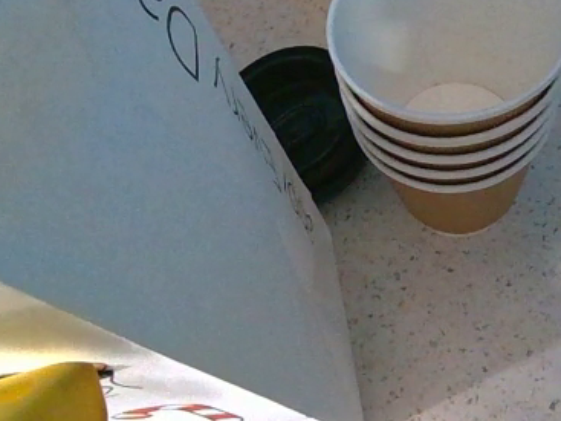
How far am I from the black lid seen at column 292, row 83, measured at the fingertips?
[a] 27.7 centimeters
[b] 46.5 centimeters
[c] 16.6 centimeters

a

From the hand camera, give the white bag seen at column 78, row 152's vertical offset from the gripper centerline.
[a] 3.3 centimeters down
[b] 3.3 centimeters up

b

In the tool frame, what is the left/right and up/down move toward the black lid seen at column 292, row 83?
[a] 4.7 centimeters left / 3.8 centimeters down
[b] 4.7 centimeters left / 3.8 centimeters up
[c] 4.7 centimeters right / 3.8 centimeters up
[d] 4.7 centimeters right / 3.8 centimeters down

a

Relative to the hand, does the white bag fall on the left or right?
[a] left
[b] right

a

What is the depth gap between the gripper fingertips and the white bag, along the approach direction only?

1.7 centimeters

